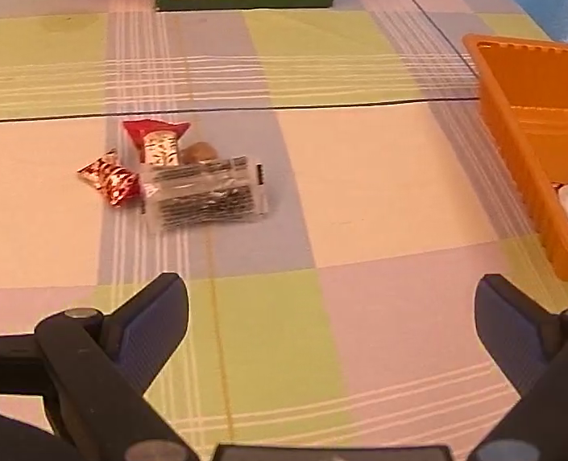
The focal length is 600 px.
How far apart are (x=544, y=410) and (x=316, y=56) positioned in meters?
0.556

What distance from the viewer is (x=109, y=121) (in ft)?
1.623

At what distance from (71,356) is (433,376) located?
1.039ft

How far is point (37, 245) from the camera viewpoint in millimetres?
403

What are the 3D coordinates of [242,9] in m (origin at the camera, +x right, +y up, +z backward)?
(-0.049, 0.245, -0.638)

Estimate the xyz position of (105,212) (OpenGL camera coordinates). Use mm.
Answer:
(-131, 10, -429)

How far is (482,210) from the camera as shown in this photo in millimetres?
470

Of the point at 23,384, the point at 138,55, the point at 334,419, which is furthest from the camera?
the point at 138,55

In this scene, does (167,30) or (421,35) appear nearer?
(167,30)

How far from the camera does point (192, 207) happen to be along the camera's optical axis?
418mm

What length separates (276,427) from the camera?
0.338 metres

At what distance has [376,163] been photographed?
495 millimetres

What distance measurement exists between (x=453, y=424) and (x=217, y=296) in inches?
6.73

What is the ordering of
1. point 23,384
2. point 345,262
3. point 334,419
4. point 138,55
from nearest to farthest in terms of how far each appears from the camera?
point 23,384 → point 334,419 → point 345,262 → point 138,55

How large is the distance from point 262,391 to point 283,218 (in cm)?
14.2

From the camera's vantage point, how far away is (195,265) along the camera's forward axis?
0.410 m

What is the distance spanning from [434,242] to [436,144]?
0.117 m

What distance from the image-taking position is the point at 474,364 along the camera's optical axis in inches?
14.81

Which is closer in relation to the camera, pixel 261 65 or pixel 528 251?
pixel 528 251

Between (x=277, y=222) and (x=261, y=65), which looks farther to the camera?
(x=261, y=65)

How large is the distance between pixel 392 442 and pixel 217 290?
150mm

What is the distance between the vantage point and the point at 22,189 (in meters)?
0.434

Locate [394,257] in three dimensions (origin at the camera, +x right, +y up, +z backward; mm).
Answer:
(79, -21, -432)
